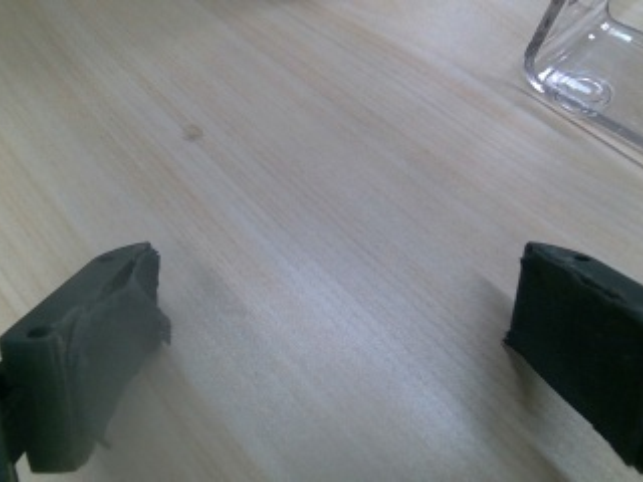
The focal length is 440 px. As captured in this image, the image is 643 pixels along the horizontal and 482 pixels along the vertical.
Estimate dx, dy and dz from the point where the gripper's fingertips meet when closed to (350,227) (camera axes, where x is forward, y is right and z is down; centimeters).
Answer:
(0.2, 0.5, -1.0)

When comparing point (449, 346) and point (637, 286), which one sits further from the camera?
point (449, 346)

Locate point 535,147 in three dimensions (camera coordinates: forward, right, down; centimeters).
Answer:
(13.0, 6.2, -2.7)

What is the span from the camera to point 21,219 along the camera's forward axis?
112 millimetres

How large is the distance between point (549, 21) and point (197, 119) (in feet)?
0.412

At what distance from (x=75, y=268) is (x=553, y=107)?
5.72 inches

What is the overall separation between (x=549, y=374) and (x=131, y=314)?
0.077 meters

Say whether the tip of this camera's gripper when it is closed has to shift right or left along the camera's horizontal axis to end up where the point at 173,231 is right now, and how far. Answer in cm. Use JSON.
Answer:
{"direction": "left", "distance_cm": 4.1}

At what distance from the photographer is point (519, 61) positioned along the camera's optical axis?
14.8 centimetres

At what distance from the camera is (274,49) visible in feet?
0.485

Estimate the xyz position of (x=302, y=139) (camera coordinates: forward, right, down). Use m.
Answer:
(0.129, -0.006, -0.030)

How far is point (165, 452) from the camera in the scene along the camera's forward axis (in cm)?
8.7

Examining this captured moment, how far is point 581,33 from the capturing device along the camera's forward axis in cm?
15.5

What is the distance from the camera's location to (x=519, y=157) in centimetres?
12.8

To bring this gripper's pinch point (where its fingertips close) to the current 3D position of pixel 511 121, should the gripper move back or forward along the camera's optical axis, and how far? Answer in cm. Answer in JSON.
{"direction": "forward", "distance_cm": 2.2}

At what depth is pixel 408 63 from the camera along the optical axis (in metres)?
0.146

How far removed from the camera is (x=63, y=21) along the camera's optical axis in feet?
0.502

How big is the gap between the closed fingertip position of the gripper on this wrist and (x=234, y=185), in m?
0.035

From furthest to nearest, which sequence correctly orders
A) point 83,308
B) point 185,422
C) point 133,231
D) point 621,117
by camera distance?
point 621,117 > point 133,231 > point 185,422 > point 83,308

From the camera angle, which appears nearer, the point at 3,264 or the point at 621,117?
the point at 3,264

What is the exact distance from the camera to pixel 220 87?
0.454ft

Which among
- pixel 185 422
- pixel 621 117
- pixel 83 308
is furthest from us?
pixel 621 117

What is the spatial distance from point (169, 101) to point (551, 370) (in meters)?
0.124

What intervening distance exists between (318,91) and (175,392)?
0.320ft

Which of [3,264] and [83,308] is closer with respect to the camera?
[83,308]

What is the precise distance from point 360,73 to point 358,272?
71 millimetres

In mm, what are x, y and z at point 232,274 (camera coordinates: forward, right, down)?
(107, -22, 8)
